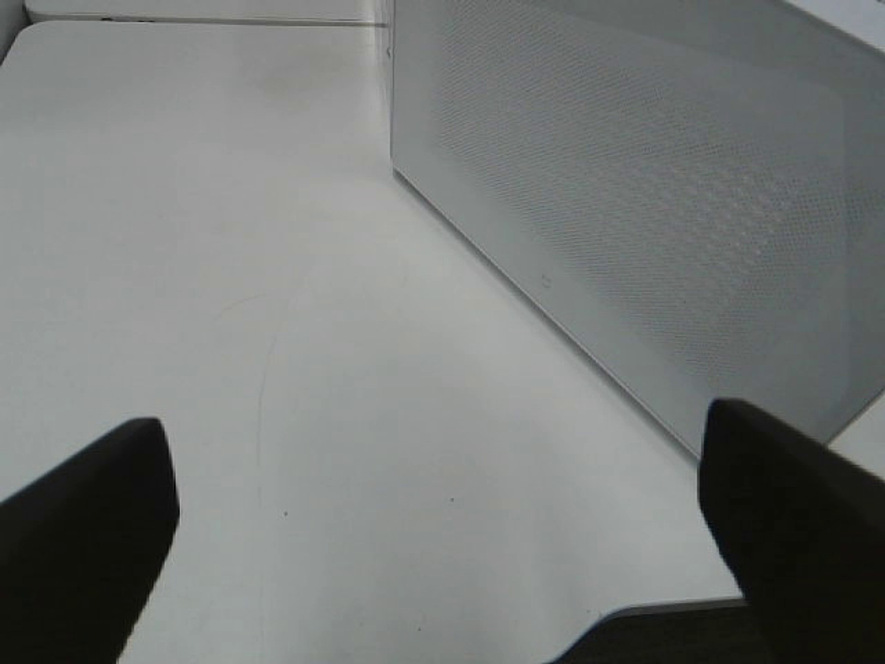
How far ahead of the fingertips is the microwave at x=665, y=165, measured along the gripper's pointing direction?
21.6 centimetres
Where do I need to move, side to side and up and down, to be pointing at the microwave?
10.8 centimetres right; 1.9 centimetres up
